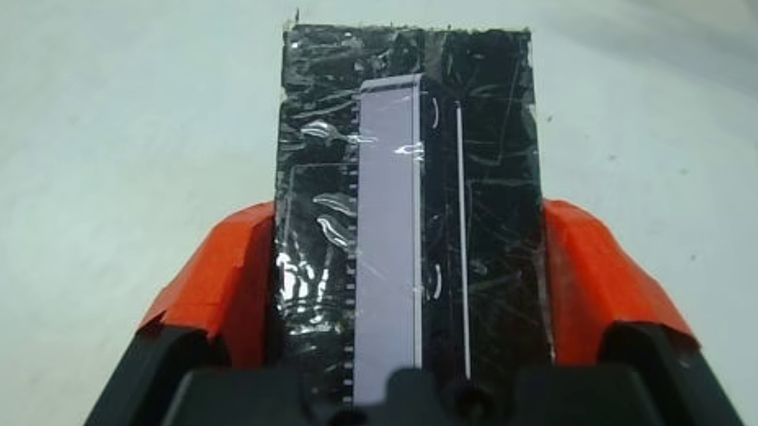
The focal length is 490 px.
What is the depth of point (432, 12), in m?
0.241
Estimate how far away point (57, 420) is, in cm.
11.1
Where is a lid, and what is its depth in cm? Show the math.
Location: (407, 224)
Edge pixels: (275, 224), (541, 210)
Size in pixels = √((541 − 275)² + (224 − 210)²) = 266 px
Physical size ≈ 6.0 cm
Depth = focal length × physical size ÷ size in pixels = 490 × 6.0 ÷ 266 = 11.1 cm
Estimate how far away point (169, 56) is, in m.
0.182
